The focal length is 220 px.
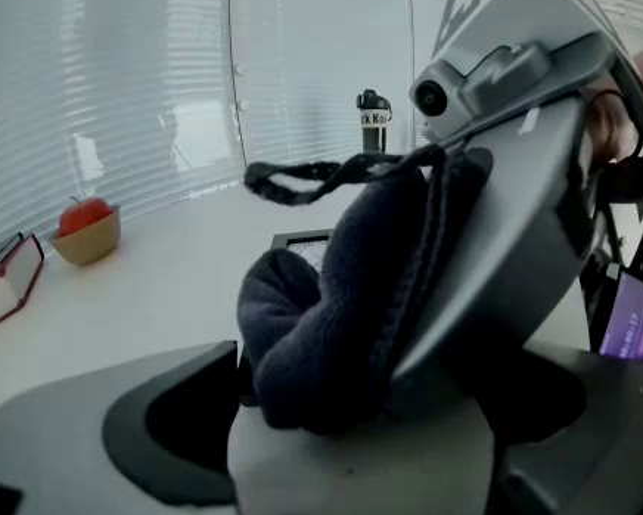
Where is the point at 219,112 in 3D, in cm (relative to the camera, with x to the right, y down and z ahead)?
(-26.8, -35.5, 47.4)

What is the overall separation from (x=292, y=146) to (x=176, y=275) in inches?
23.08

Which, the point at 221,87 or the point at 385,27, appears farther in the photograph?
the point at 385,27

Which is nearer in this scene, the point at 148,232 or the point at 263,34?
the point at 148,232

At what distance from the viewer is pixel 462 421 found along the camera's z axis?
3.10 inches

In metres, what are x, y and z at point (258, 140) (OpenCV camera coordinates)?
(-0.185, -0.327, 0.577)

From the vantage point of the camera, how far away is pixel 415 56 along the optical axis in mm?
906

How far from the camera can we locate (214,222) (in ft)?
1.090

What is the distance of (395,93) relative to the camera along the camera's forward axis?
919mm

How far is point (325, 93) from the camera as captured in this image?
2.154ft

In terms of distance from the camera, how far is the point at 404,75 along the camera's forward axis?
91.7cm

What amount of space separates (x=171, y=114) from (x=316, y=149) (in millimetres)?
466

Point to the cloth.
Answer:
(347,303)

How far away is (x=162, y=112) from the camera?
1.280 ft

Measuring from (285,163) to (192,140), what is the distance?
285mm

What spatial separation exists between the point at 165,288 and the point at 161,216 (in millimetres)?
293

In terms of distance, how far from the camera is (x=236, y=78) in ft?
1.506

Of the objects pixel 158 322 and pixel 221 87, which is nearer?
pixel 158 322
